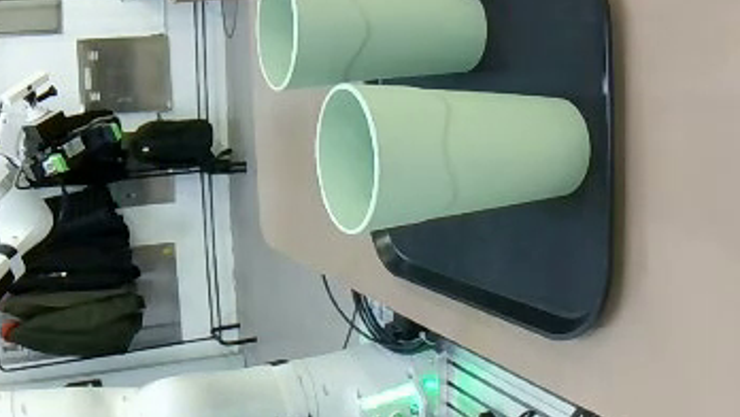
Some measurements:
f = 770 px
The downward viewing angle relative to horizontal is 24 degrees.
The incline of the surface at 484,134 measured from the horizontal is 82 degrees.
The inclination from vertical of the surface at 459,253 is 88 degrees.
